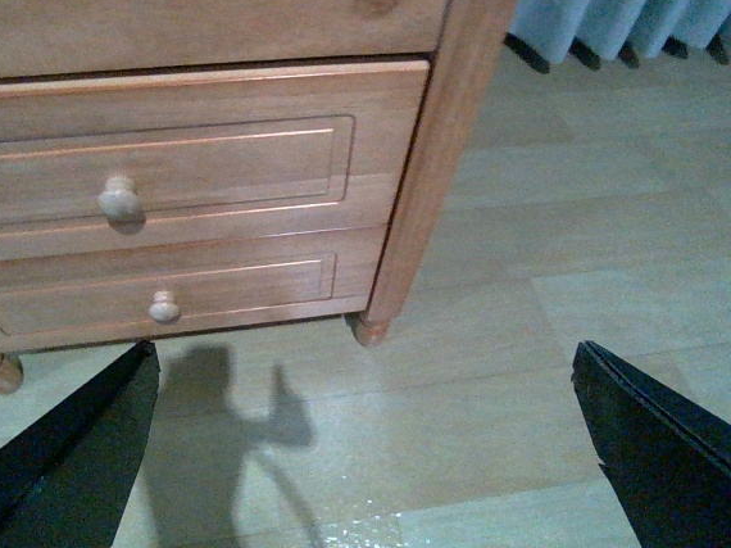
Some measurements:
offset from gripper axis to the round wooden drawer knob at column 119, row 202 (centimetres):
13 left / 6 down
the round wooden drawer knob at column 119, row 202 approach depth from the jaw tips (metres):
0.20
